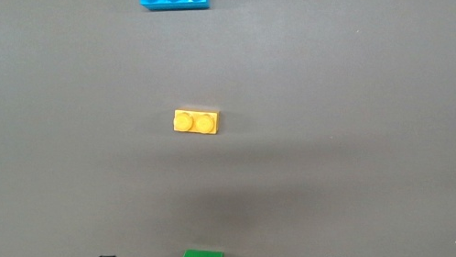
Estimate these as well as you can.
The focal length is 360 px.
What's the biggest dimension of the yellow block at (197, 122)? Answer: About 0.065 m, I think.
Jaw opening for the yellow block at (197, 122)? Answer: 0.032 m or so.
